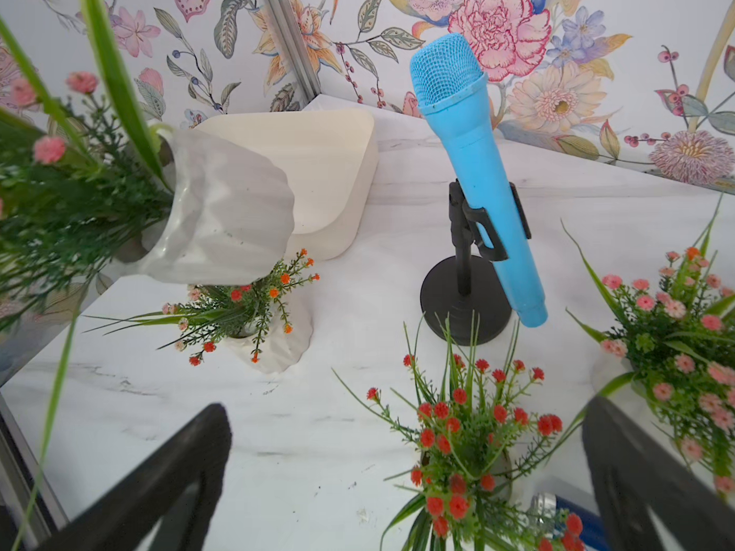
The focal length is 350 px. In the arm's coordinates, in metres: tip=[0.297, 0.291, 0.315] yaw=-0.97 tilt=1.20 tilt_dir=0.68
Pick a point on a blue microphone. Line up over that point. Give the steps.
Blue microphone: at (448, 78)
Spot straight below the gripper: (445, 501)
Error right in the picture: about 0.027 m
Error up in the picture: about 0.185 m
Picture right, in the arm's axes = (cos(yaw), sin(yaw)) = (cos(-0.97), sin(-0.97)) = (0.565, -0.825)
Picture up, in the arm's axes = (-sin(yaw), cos(yaw)) = (0.825, 0.565)
Move = error right * picture right + error up * picture up = 0.027 * (0.565, -0.825) + 0.185 * (0.825, 0.565) = (0.168, 0.082) m
Target = tip + move = (0.297, 0.291) + (0.168, 0.082) = (0.465, 0.373) m
Distance to move = sqrt(0.168^2 + 0.082^2) = 0.187 m
Lined up already (within 0.02 m)? 0.187 >= 0.02, so no
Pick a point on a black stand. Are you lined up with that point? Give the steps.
Black stand: at (462, 298)
Spot straight below the gripper: (445, 501)
Error right in the picture: about 0.024 m
Error up in the picture: about 0.204 m
Picture right, in the arm's axes = (cos(yaw), sin(yaw)) = (cos(-0.97), sin(-0.97)) = (0.565, -0.825)
Picture up, in the arm's axes = (-sin(yaw), cos(yaw)) = (0.825, 0.565)
Move = error right * picture right + error up * picture up = 0.024 * (0.565, -0.825) + 0.204 * (0.825, 0.565) = (0.182, 0.095) m
Target = tip + move = (0.297, 0.291) + (0.182, 0.095) = (0.479, 0.386) m
Distance to move = sqrt(0.182^2 + 0.095^2) = 0.205 m
Lined up (within 0.02 m)? 0.205 >= 0.02, so no
